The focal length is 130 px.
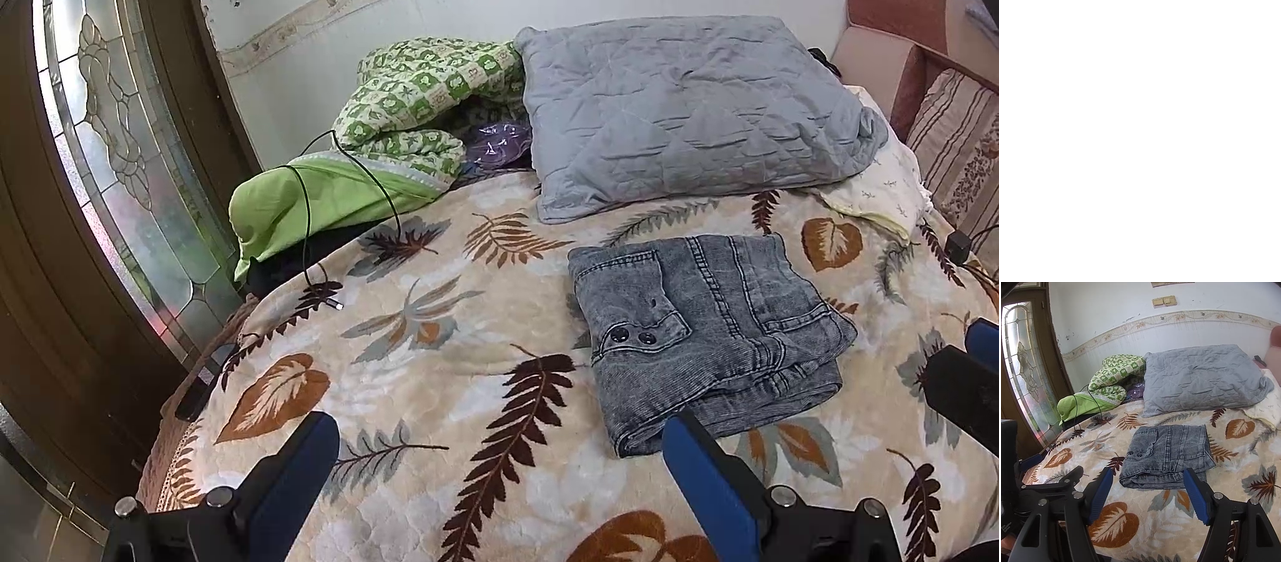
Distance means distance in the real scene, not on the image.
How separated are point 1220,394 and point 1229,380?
0.08m

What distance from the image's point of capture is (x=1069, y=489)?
123mm

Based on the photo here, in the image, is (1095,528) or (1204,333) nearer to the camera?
(1095,528)

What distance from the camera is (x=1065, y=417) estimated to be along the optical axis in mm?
729

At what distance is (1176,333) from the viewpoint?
0.79m

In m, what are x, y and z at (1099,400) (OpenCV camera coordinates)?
(-0.229, -0.122, 0.702)

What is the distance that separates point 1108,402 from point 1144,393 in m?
0.21

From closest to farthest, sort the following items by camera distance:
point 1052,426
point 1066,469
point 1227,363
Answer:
1. point 1066,469
2. point 1227,363
3. point 1052,426

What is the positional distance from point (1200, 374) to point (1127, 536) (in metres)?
0.64

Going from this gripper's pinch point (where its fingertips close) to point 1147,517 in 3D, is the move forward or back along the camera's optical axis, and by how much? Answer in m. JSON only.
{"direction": "forward", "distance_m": 0.103}

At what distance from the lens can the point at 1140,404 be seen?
74.4cm

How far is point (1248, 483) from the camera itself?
0.673 ft

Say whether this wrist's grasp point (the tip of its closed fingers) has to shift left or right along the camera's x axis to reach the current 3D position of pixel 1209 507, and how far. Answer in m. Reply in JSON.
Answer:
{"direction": "right", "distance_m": 0.038}

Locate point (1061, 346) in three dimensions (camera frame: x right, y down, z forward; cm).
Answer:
(-81.8, -79.2, 101.2)

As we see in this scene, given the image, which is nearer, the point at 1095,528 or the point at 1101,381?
the point at 1095,528

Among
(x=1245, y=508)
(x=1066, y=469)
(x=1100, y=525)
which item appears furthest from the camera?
(x=1066, y=469)

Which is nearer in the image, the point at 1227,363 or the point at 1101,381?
the point at 1227,363

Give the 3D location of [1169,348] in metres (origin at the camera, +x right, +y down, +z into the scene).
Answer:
(0.208, -0.551, 0.865)

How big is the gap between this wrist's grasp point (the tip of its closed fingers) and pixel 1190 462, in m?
0.19

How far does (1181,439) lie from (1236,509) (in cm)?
29.6

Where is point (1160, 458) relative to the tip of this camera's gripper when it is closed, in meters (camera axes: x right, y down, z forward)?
(0.041, 0.042, 0.193)

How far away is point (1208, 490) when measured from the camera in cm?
8.2

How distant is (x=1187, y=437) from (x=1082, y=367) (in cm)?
123.5

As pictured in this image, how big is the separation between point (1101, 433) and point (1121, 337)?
0.81m

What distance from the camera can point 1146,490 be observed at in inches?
11.48

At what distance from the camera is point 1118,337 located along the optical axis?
92.2 centimetres

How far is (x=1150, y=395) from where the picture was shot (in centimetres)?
62.2
